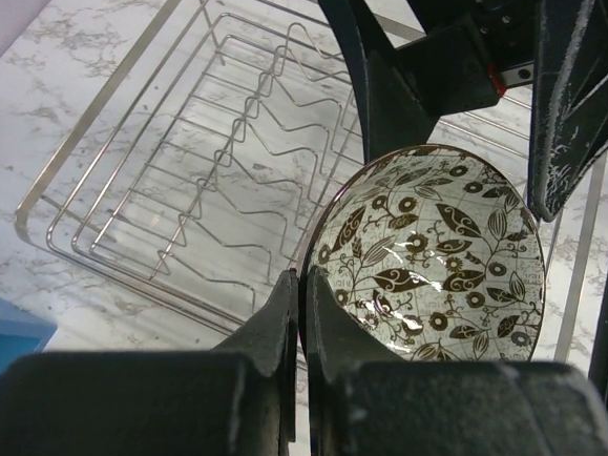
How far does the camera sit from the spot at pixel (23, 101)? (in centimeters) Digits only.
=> 44.3
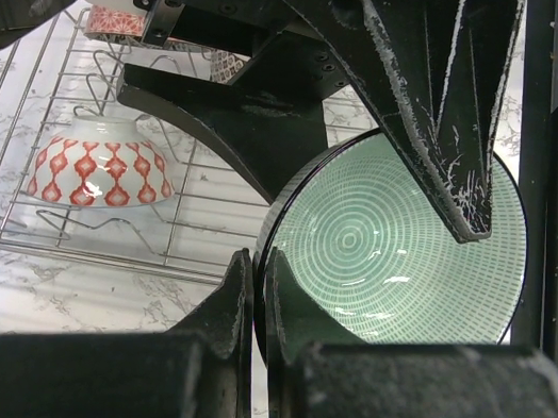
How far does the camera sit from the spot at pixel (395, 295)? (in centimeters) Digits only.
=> 17.8
